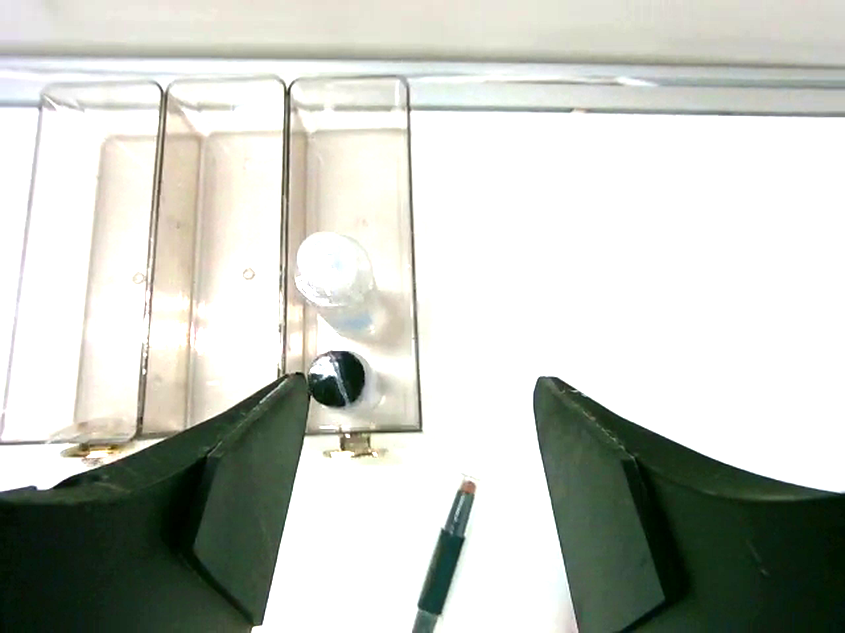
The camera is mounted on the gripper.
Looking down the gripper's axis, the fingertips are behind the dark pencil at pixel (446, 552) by 1.7 cm.
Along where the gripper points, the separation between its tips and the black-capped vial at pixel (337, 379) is 6.3 cm.
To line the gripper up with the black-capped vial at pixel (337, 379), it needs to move 4.0 cm left.
